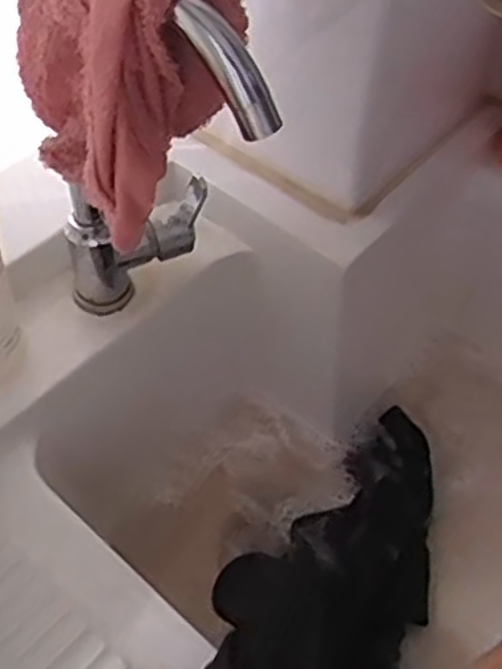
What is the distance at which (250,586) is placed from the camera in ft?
2.156

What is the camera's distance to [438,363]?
34.29 inches

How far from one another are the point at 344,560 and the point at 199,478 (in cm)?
15.7

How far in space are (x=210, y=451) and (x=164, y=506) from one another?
6.4 centimetres

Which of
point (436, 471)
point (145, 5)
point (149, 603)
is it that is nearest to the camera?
point (145, 5)

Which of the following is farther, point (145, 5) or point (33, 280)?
point (33, 280)

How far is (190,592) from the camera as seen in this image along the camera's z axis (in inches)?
28.16

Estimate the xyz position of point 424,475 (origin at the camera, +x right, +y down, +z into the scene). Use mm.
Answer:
(156, 125, 760)

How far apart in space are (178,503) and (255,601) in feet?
0.442

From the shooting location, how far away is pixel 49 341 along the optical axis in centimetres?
65.8

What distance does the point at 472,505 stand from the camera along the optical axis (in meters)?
0.771

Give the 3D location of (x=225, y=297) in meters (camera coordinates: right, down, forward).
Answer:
(-0.024, -0.034, 0.739)

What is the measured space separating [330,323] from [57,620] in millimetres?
335

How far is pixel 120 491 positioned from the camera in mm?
742

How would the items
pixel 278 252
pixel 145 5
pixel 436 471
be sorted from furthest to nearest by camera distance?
pixel 436 471, pixel 278 252, pixel 145 5

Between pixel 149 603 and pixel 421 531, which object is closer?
pixel 149 603

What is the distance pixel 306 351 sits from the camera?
78.0 centimetres

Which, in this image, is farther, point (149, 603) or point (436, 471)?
point (436, 471)

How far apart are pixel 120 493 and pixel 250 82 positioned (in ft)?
1.449

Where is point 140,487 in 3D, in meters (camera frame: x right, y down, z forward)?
(-0.099, 0.134, 0.751)

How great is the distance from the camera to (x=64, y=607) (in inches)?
21.34

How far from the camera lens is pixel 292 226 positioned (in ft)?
2.219

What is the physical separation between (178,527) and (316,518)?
12.3 centimetres
